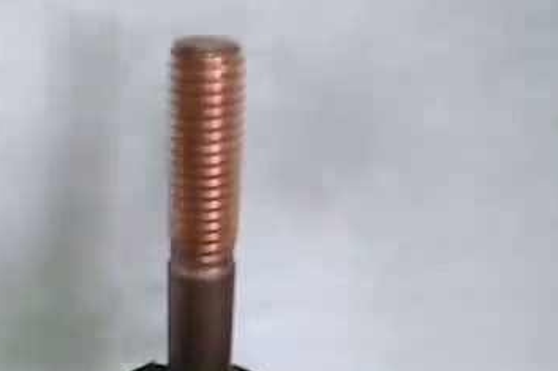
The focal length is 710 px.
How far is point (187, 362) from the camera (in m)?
0.119
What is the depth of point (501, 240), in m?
0.146
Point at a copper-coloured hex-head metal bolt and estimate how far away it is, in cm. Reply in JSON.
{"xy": [206, 62], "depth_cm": 9.5}
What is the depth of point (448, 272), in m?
0.149
